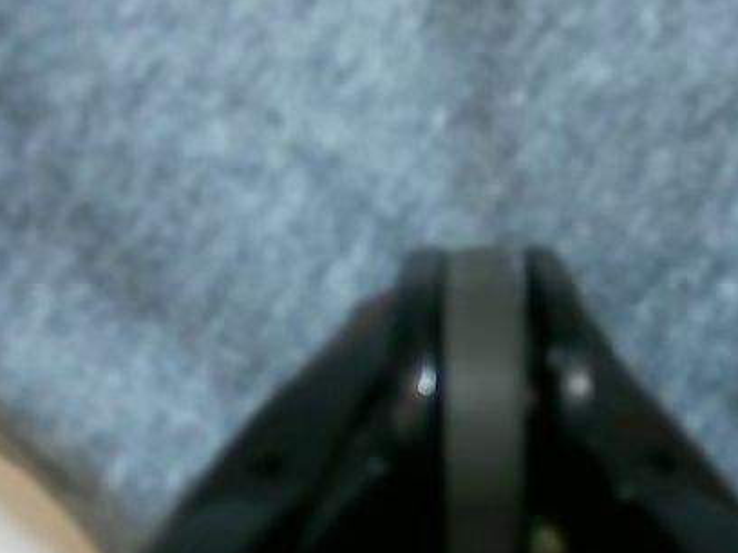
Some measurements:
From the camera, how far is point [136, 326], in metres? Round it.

0.12 m.

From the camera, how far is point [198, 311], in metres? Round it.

0.12 m.

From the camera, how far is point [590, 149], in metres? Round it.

0.13 m.

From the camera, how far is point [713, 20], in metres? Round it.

0.13 m.

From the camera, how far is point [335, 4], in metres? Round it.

0.13 m.

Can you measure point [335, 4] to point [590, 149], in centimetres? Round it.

Best guess: 4 cm.

